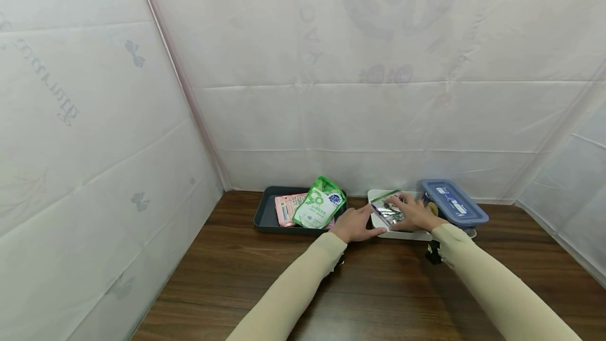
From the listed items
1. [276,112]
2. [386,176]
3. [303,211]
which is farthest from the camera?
[386,176]

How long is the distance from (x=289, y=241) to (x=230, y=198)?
28.2cm

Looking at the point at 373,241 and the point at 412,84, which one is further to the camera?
the point at 373,241

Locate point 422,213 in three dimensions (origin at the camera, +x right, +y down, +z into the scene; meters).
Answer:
(0.278, 0.118, 0.552)

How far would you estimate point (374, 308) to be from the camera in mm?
463

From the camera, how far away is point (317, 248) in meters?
0.461

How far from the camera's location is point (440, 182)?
26.56 inches

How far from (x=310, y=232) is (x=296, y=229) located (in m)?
0.039

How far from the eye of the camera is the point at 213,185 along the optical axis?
706 mm

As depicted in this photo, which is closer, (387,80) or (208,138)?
(387,80)

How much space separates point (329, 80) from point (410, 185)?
1.491 feet

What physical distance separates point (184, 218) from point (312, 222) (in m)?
0.334

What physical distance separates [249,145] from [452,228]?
54.6 centimetres

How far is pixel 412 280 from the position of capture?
519 millimetres

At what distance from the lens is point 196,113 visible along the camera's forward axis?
58.6cm

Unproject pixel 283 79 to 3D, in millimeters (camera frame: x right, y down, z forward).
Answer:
(-60, -228, 507)

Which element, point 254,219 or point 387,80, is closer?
point 387,80

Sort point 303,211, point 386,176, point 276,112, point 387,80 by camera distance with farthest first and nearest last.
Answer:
point 386,176 > point 303,211 > point 276,112 > point 387,80

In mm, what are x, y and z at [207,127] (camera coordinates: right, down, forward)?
(-280, -130, 611)

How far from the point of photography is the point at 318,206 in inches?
24.85

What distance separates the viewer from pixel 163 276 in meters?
0.510

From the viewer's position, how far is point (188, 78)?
0.516 metres

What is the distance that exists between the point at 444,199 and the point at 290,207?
0.434 m
